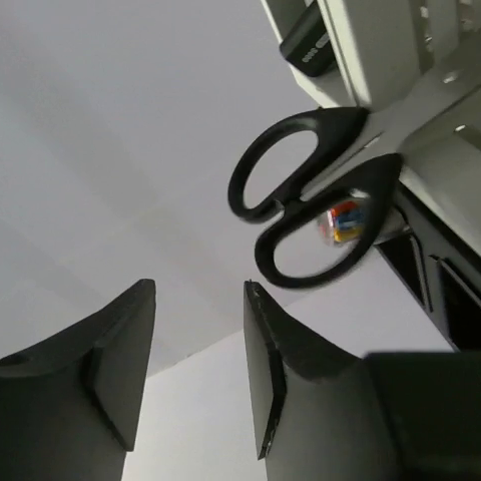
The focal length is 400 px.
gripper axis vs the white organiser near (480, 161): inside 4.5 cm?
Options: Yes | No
No
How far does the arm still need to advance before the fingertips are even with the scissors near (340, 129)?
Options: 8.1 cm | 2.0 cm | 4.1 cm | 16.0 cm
4.1 cm
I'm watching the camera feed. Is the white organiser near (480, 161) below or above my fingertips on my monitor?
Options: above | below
above
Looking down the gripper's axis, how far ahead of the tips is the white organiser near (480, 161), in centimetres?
1.3 cm
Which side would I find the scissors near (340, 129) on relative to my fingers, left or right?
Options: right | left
right
